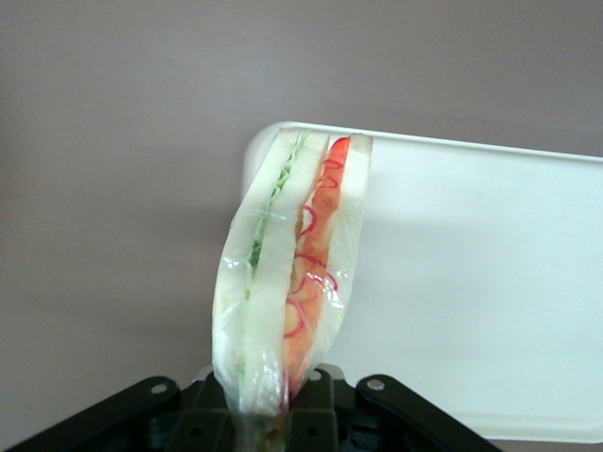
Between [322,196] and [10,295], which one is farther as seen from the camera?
[10,295]

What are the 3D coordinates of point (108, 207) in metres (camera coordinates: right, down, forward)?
(-0.152, -0.018, 0.284)

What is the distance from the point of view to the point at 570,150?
297 millimetres

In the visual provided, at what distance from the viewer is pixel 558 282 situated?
31.9 centimetres

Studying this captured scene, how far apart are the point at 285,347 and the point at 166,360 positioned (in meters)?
0.25

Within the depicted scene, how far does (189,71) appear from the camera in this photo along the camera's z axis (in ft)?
0.88

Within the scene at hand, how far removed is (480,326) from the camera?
1.065 ft

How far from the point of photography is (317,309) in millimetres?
114

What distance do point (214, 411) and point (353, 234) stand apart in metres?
0.07

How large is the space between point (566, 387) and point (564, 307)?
0.272 ft

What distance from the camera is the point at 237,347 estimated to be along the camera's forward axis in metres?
0.11

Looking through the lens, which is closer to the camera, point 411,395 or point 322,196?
point 411,395

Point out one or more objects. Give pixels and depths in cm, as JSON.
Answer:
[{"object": "tray", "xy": [480, 292], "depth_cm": 31.7}, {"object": "sandwich", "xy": [292, 282], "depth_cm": 11.5}]

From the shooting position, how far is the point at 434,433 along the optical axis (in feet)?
0.29

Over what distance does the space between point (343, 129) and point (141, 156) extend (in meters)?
0.16

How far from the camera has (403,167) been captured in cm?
28.9

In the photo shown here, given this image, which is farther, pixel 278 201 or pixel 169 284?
pixel 169 284

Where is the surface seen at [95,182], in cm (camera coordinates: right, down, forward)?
(-16.0, -3.7, 27.9)
